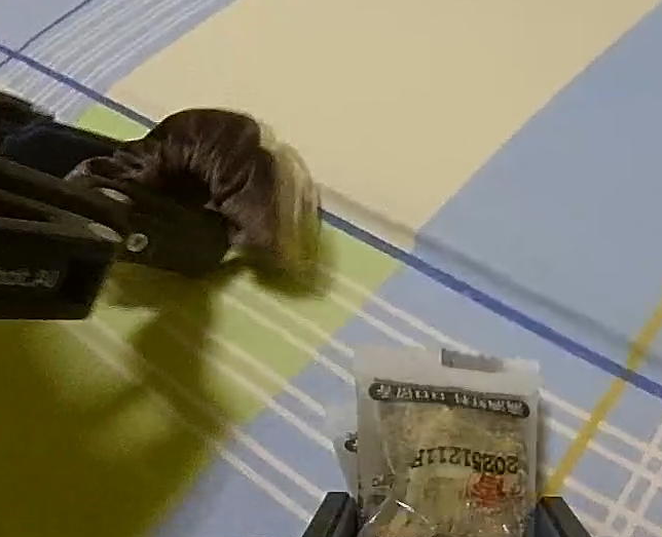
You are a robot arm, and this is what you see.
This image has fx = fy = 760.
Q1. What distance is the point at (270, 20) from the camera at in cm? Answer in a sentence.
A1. Its depth is about 29.8 cm.

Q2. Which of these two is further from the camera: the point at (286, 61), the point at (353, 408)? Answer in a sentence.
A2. It would be the point at (286, 61).

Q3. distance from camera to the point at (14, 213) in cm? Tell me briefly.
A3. Depth: 13.4 cm.

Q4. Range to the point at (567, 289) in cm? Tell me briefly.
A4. Close to 19.5 cm.

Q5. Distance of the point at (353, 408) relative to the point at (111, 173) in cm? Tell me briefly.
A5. Somewhere around 8.8 cm.

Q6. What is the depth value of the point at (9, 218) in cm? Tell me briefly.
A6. About 13.0 cm from the camera.

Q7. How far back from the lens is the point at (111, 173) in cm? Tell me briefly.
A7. Maybe 19.7 cm.

